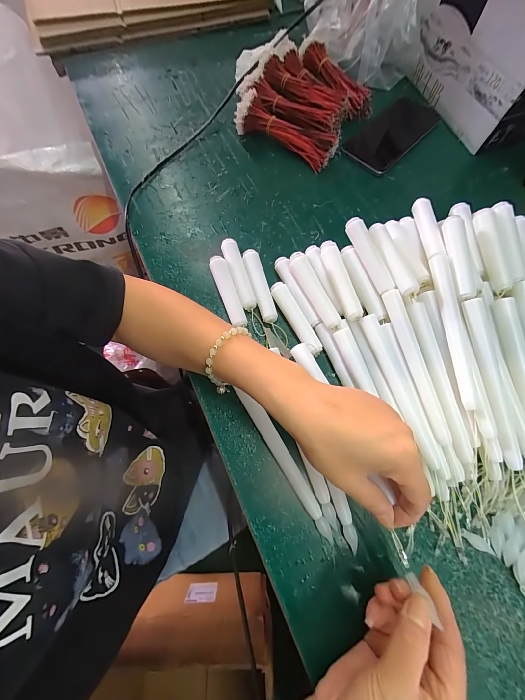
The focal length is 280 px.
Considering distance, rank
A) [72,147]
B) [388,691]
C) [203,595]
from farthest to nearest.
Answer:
1. [203,595]
2. [72,147]
3. [388,691]

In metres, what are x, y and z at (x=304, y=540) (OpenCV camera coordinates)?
(0.038, 0.169, 0.252)

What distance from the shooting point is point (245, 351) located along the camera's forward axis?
221mm

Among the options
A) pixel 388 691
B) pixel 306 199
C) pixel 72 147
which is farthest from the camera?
pixel 72 147

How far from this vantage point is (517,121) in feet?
1.206

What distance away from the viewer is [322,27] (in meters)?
0.394

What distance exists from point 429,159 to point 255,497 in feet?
1.556

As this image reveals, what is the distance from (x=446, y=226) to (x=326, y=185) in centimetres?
16.8

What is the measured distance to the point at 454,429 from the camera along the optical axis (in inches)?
9.79

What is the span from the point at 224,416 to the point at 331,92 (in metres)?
0.442

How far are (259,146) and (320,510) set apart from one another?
0.467 m

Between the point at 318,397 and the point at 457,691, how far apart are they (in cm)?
19.1

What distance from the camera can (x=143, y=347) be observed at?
0.268 meters

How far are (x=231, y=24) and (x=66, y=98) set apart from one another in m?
0.365

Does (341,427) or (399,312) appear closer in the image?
(341,427)

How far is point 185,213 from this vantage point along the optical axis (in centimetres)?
37.5

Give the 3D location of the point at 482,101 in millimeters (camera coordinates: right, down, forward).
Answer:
(281, -316, 363)

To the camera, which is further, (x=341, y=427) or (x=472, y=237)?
(x=472, y=237)

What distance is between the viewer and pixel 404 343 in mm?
274

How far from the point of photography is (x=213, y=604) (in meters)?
0.721

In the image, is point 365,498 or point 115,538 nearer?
point 365,498

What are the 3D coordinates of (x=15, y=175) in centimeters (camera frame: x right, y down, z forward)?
(-37.2, -26.3, 42.8)

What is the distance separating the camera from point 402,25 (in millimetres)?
364
